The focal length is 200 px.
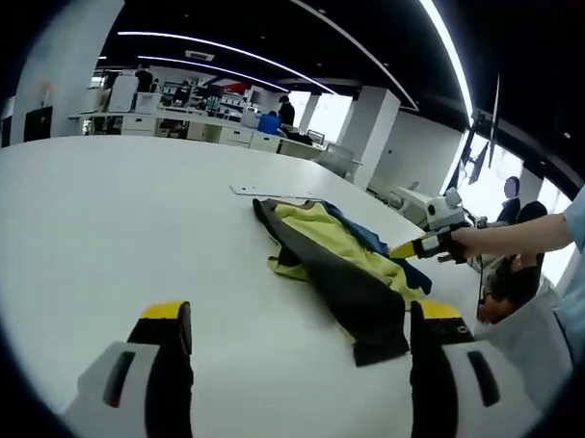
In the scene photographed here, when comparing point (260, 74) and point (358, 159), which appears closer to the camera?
point (358, 159)

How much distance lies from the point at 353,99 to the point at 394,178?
243.4 centimetres

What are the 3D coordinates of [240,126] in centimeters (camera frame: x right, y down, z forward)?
(-69.9, -122.9, 245.5)

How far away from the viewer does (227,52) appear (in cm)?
386.9

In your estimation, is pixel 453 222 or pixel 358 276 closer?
pixel 358 276

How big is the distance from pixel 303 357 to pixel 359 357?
0.214 feet

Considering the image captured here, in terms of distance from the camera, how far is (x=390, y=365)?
0.569ft

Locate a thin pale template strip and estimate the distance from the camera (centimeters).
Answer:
[270,192], 55.1 centimeters

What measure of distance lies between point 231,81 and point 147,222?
6802 mm

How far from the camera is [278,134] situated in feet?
8.687

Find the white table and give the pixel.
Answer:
(107, 214)

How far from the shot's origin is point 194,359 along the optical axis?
0.430 feet

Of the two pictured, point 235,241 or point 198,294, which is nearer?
point 198,294

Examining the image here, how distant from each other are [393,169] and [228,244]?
5.203m

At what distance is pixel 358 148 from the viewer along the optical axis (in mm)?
4062

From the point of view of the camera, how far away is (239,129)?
2.196 meters

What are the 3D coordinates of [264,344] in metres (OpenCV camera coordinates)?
(-0.029, 0.124, 0.173)

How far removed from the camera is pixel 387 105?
11.789 ft

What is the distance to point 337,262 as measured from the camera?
0.882 ft
